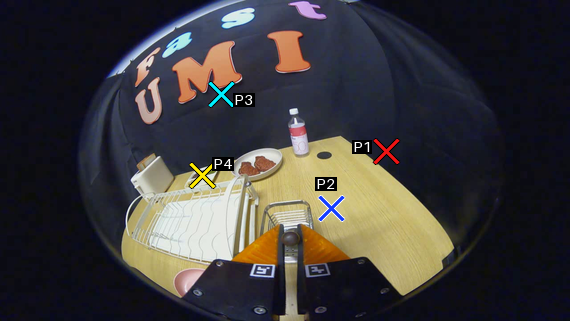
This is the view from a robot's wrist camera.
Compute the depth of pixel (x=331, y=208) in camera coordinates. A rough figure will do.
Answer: about 286 millimetres
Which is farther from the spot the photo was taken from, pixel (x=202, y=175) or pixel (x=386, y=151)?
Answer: pixel (x=386, y=151)
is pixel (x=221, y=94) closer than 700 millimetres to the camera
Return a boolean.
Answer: true
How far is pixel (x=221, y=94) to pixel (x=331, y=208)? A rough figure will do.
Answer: about 634 millimetres
